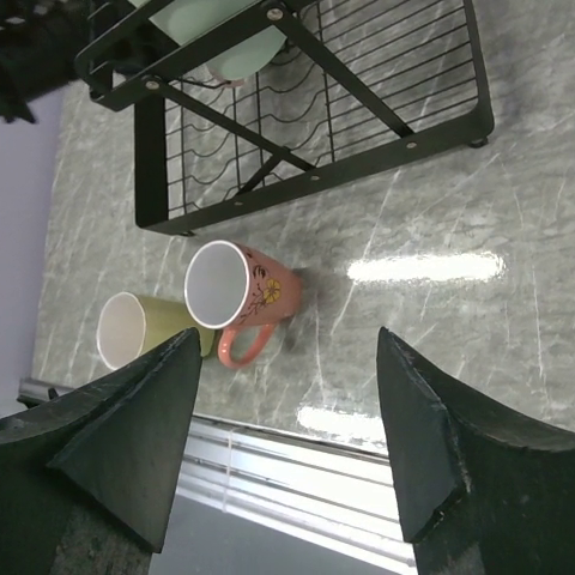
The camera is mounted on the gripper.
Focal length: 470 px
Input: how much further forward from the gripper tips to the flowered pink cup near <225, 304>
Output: 7.9 inches
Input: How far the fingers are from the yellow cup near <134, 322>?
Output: 16.1 inches
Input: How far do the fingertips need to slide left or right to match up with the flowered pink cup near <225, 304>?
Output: 2.8 inches left
